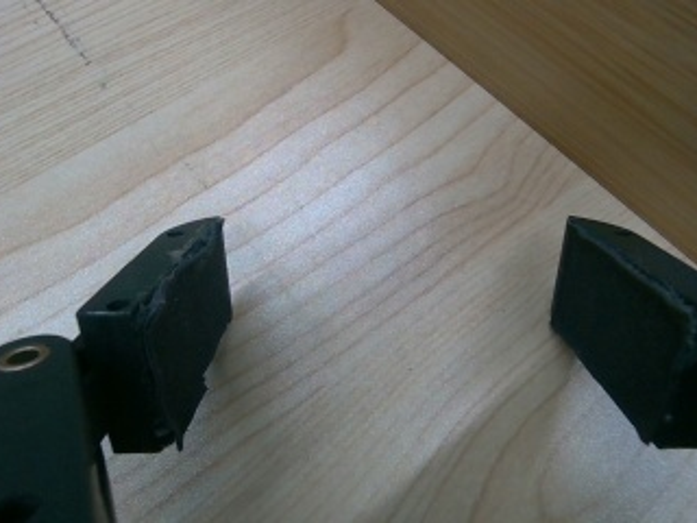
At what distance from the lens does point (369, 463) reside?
9.0cm

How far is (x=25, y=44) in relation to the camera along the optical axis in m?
0.139

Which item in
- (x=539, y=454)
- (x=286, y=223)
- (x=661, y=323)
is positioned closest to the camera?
(x=661, y=323)

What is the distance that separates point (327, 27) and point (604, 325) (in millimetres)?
114

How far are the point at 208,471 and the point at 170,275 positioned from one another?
0.135ft

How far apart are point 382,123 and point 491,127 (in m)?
0.029

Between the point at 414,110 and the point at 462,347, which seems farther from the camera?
the point at 414,110

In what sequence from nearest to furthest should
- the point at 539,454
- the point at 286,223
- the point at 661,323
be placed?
the point at 661,323 → the point at 539,454 → the point at 286,223

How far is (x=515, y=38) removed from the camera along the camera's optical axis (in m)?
0.112

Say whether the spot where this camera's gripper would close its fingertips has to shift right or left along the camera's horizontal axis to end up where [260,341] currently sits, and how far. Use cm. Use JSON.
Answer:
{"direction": "left", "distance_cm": 3.2}

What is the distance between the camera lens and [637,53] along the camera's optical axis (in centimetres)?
9.0

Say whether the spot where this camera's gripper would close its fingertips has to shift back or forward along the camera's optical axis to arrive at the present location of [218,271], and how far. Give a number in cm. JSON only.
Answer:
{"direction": "back", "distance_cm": 2.1}

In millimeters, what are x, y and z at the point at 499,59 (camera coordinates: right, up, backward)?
(39, 51, -119)

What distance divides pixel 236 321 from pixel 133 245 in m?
0.032

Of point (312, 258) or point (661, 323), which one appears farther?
point (312, 258)

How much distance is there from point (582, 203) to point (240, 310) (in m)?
0.085

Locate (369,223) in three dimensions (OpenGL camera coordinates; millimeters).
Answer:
(5, 9, -112)

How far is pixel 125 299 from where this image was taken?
0.066 metres

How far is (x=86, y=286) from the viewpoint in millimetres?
106

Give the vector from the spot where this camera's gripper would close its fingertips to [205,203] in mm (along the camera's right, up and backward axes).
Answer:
(-47, 16, -4)

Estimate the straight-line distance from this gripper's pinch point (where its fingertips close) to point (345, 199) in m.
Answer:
0.022

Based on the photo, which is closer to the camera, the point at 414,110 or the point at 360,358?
the point at 360,358

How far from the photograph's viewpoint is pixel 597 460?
0.089 meters

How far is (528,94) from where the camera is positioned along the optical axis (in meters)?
0.118

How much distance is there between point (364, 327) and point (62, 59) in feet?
0.384

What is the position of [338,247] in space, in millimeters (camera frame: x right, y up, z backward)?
(-2, 3, -110)

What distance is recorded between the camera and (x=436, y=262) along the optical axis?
108 millimetres
